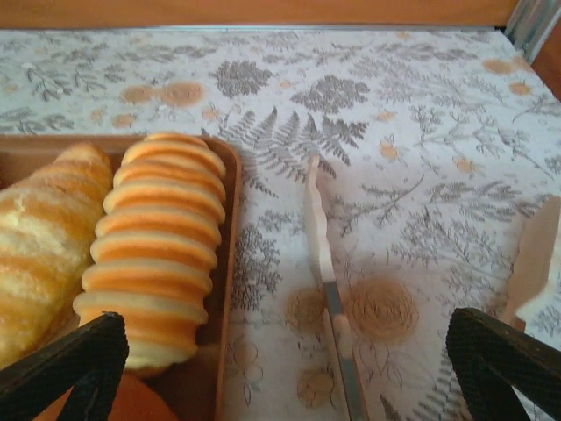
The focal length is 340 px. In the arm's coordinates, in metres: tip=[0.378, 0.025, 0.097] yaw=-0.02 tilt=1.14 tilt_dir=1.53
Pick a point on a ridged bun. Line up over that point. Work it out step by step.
Ridged bun: at (153, 237)
Spot straight below the gripper: (283, 393)
Gap right in the image ≈ -0.064 m
Gap up in the image ≈ 0.062 m
Image right, in the arm's axes = (cos(yaw), sin(yaw)) = (cos(-0.02), sin(-0.02)) = (1.000, -0.020)
Image up, in the arm's axes = (-sin(yaw), cos(yaw)) = (0.020, 1.000)
Move = gap right · image right + gap up · image up = -0.064 · (1.000, -0.020) + 0.062 · (0.020, 1.000) = (-0.063, 0.063) m
Target = tip + move = (0.378, 0.025) + (-0.063, 0.063) = (0.315, 0.088) m
Length of the move = √((-0.063)² + 0.063²) = 0.089 m
Lined up before the move (within 0.02 m)? 0.089 ≥ 0.02, so no
